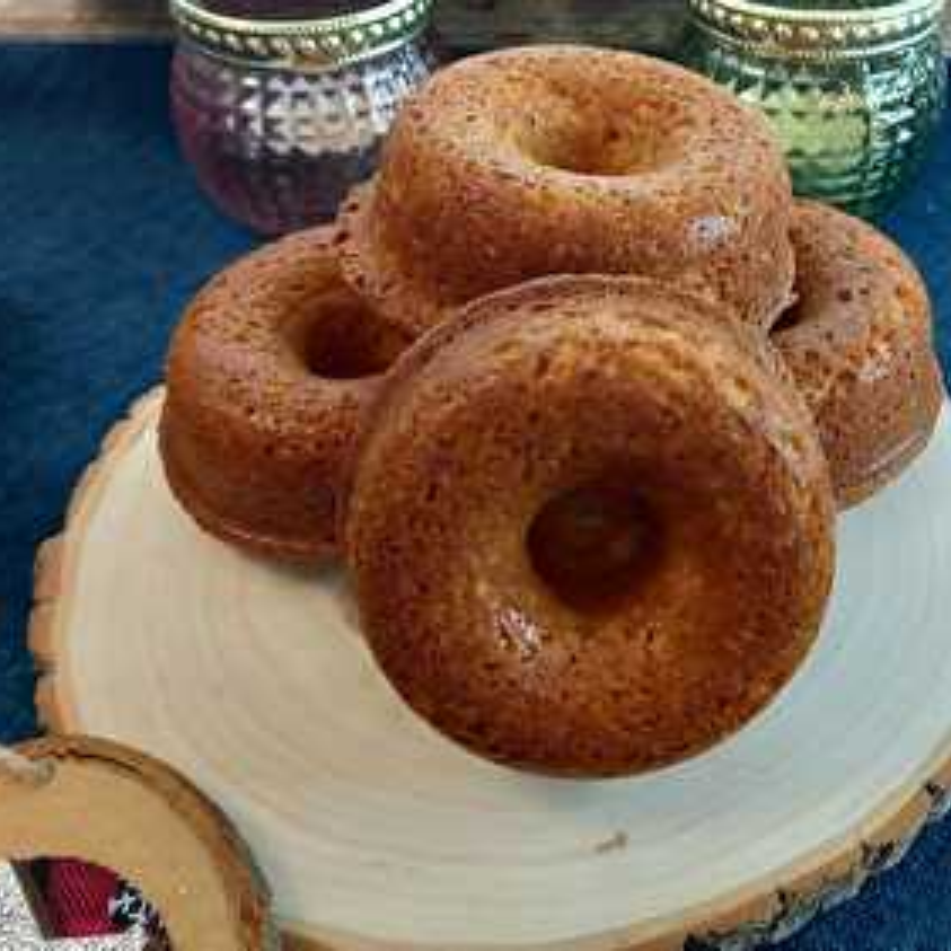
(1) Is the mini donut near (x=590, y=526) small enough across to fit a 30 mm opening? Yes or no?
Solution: No.
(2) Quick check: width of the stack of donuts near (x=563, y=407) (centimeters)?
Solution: Side to side, the width of the stack of donuts near (x=563, y=407) is about 12.6 cm.
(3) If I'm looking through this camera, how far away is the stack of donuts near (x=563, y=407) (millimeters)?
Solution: The distance from the camera to the stack of donuts near (x=563, y=407) is 329 mm.
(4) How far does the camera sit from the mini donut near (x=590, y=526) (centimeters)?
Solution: The camera is separated from the mini donut near (x=590, y=526) by 35.2 cm.
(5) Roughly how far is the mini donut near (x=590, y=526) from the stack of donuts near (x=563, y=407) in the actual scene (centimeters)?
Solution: The 3D distance between the mini donut near (x=590, y=526) and the stack of donuts near (x=563, y=407) comes to 2.9 cm.
